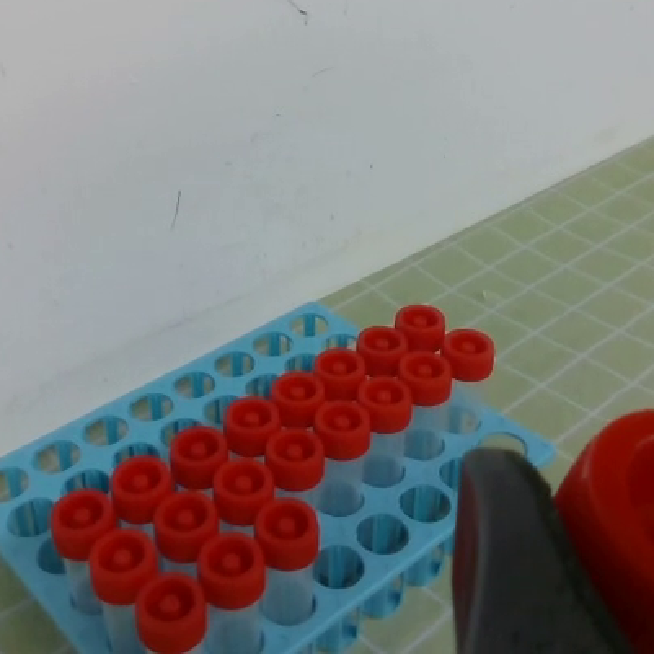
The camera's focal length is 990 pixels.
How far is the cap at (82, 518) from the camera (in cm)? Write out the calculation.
True size ≈ 3.3 cm
Endpoints: (55, 548), (103, 495)
Size in the image = √((103 - 55)² + (548 - 495)²) = 72 px
Distance from the camera = focal length × true size / size in the image = 990 × 3.3 / 72 = 45.4 cm
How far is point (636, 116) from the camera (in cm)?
93.5
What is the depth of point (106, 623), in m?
0.447
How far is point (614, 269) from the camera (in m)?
0.780
